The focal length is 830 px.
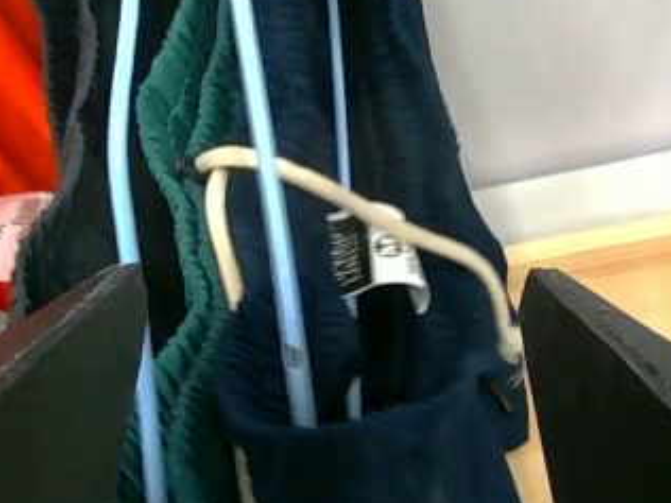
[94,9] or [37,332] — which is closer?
[37,332]

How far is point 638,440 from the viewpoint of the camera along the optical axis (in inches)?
3.79

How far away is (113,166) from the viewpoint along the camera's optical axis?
0.752 ft

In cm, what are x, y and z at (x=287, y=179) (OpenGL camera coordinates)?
(-1.2, 2.1, -21.6)

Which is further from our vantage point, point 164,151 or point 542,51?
point 542,51

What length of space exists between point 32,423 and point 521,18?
459 mm

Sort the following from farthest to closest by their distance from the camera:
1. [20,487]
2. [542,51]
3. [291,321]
[542,51] → [291,321] → [20,487]

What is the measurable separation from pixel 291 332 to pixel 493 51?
1.200 feet

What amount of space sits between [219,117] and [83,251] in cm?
5.3

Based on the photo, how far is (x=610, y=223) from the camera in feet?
2.03

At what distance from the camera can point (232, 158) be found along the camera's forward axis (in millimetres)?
213

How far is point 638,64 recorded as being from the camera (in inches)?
21.58

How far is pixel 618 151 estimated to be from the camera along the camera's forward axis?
625 mm

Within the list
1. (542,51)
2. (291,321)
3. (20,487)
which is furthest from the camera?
(542,51)

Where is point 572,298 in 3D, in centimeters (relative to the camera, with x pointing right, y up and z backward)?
(3.7, -0.6, -12.6)

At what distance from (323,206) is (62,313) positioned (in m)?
0.12

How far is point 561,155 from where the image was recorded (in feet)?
2.03

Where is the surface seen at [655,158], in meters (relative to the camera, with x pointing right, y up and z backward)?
(0.250, 0.076, -0.636)

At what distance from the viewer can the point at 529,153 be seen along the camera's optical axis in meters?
0.61

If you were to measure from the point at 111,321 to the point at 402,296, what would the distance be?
5.05 inches

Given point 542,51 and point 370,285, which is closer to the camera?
point 370,285

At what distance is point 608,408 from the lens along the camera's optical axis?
4.13 inches

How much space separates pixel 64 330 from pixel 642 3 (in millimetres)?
484
